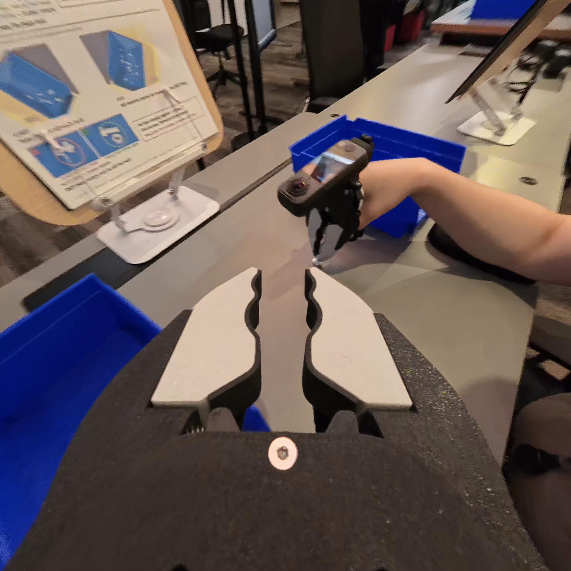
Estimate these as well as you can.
Along the camera's viewing axis, the spot at x=567, y=421 is 32.3 cm out.
In terms of distance to the camera, between the white stand at pixel x=194, y=206 and the blue bin at pixel x=62, y=340 the larger belongs to the white stand.
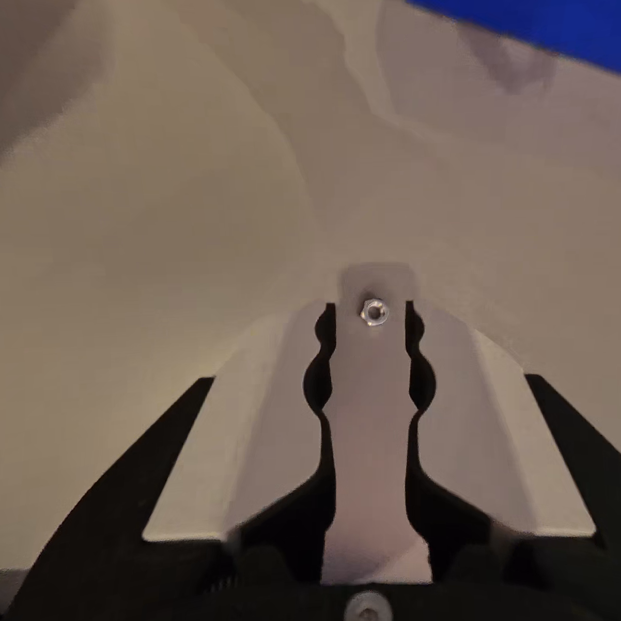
Along the camera's viewing axis, the table at pixel x=201, y=208 is 26.9 cm out.
In terms of distance to the camera, between the small silver nut at pixel x=373, y=312 and the spot at x=350, y=589 the larger belongs to the small silver nut at pixel x=373, y=312.
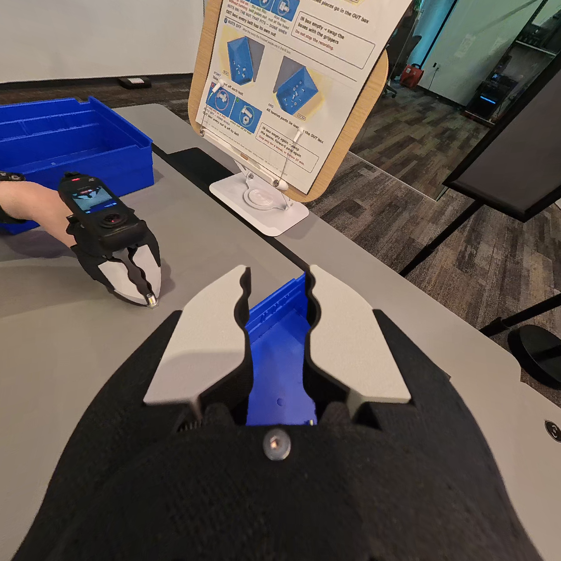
Along the camera's viewing axis, the white stand at pixel x=228, y=192 is 59.0 cm out.
In terms of distance to the camera, between the spot at x=136, y=362 and the spot at x=311, y=405 the larger belongs to the spot at x=311, y=405.
